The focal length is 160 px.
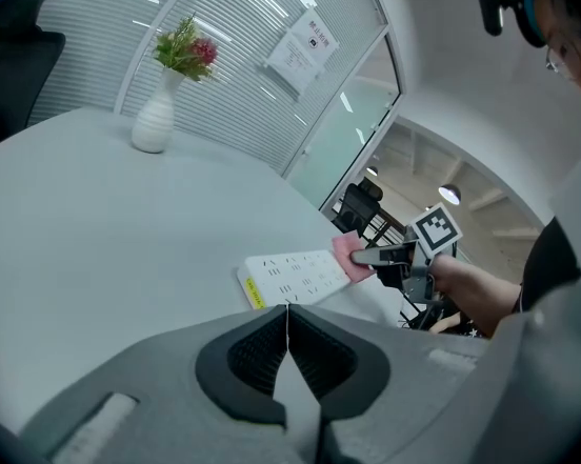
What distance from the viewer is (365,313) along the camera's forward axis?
0.913ft

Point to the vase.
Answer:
[153, 119]

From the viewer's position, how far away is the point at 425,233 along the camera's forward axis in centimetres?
20.4

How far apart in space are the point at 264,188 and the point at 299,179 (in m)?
1.700

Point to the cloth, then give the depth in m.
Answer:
(344, 257), 0.317 m

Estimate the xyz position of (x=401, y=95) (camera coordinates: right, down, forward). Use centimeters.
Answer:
(143.0, -174.4, 137.9)

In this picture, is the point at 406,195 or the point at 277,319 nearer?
the point at 277,319

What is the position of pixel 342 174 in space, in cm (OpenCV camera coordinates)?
(67.0, -74.3, 191.0)

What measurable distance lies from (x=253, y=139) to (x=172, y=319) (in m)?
1.008

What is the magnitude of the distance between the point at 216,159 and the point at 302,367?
2.012 ft

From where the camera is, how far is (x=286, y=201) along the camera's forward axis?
21.93 inches

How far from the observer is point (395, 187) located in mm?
4299

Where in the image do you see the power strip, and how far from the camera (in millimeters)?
(296,278), 205 millimeters

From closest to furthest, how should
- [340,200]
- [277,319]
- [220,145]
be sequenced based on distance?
[277,319], [220,145], [340,200]

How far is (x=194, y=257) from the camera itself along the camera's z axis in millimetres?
176

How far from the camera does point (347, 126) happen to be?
1.704 m

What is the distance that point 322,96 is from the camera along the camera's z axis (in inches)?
36.07

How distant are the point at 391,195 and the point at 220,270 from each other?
561.6 cm

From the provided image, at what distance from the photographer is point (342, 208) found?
69.02 inches

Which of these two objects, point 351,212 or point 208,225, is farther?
point 351,212
